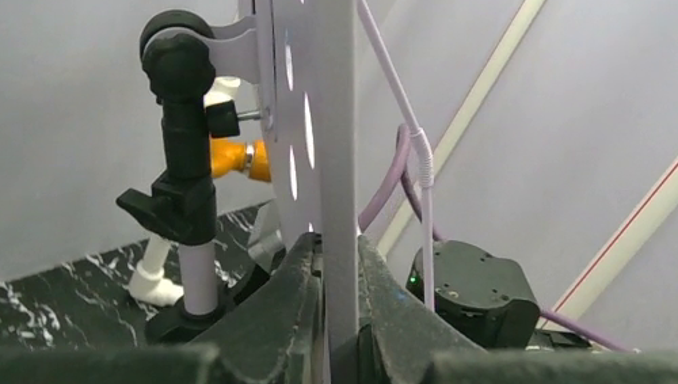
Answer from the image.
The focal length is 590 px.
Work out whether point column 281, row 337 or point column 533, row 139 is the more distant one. Point column 533, row 139
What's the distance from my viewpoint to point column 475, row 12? 85.8 centimeters
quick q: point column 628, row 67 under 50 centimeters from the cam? Nope
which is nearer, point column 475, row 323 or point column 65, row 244 Point column 475, row 323
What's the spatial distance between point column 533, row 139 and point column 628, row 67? 15.8 centimeters
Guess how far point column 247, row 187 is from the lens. 99.1 centimeters
